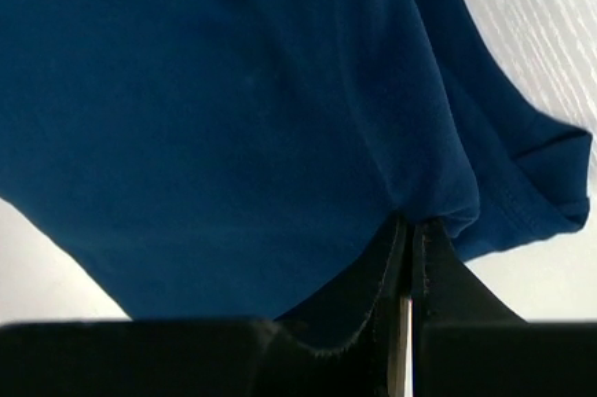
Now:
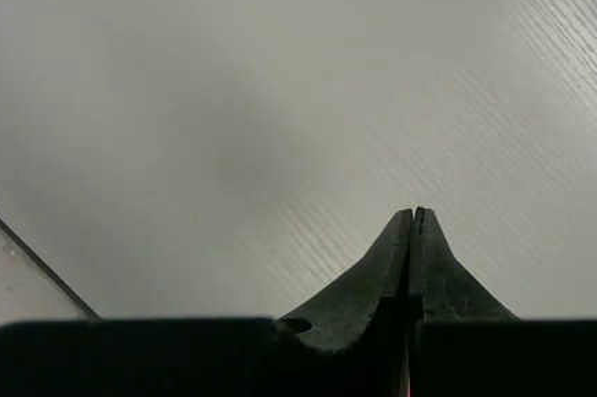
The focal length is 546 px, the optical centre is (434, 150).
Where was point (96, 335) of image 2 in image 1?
on the gripper
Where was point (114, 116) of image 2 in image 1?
out of view
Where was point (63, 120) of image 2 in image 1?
out of view
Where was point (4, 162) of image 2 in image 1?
out of view
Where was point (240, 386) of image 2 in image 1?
on the gripper
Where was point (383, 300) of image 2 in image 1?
on the gripper
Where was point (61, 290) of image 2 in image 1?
out of view
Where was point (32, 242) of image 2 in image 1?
out of view
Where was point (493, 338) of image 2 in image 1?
on the gripper
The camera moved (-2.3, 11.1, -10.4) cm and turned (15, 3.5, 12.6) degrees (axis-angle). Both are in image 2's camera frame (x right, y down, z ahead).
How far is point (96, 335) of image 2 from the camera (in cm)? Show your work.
Same point in image 1: it moves with the camera, so can't triangulate
Depth ≈ 3.3 cm
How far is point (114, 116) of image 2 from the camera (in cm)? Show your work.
Same point in image 1: out of view, so can't triangulate
Depth ≈ 32.7 cm
